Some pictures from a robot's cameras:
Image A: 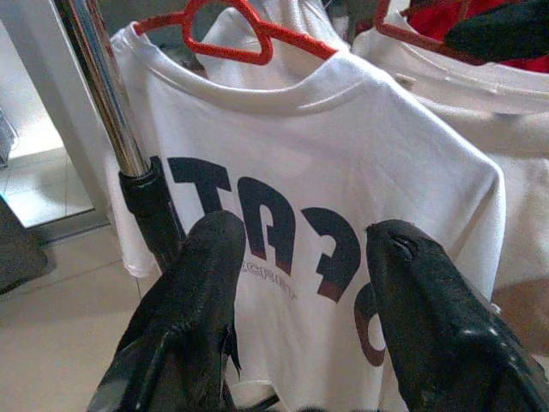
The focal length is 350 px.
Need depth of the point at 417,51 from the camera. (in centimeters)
Approximately 40.7 centimetres.
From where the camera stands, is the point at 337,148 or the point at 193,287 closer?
The point at 193,287 is nearer.
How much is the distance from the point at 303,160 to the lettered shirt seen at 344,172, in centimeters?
It comes to 3.5 centimetres.
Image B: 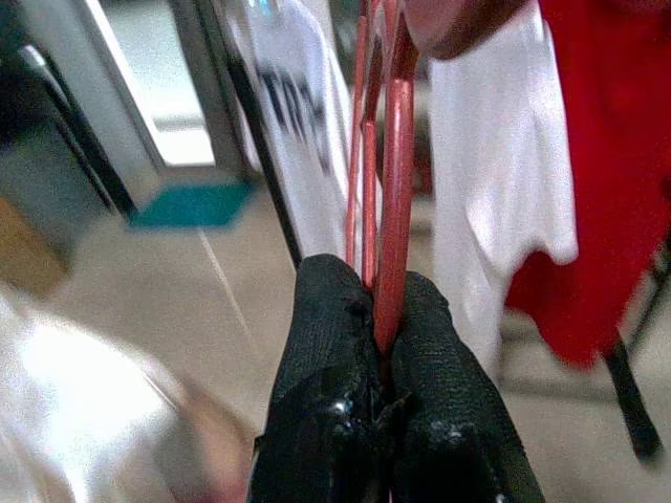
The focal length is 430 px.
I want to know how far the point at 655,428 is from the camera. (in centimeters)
82.5 centimetres or so.
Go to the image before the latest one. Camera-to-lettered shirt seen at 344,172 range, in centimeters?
Looks like 25.9 centimetres.
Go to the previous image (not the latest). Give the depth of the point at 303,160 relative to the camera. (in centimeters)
Roughly 27.4 centimetres.
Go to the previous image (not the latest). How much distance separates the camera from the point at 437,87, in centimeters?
It's 40.0 centimetres away.
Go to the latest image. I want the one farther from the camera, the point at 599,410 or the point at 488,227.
The more distant is the point at 599,410.
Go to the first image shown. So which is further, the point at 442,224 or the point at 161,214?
The point at 161,214 is farther.
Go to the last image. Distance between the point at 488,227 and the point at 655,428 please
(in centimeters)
About 62.7 centimetres.
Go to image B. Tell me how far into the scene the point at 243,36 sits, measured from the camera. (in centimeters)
That's 61.8 centimetres.
